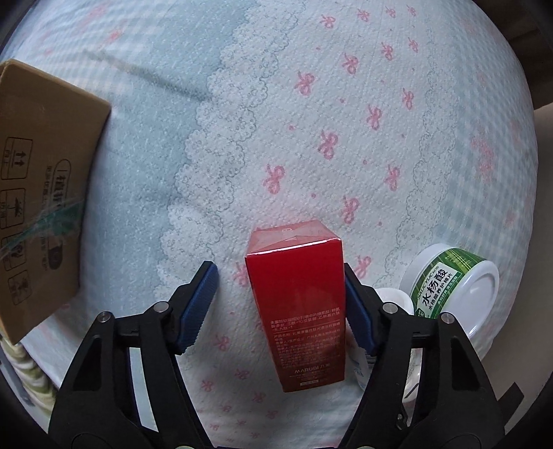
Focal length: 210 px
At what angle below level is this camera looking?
79°
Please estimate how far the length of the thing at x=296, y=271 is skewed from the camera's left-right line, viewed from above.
80°
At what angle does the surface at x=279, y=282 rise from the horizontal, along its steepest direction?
1°
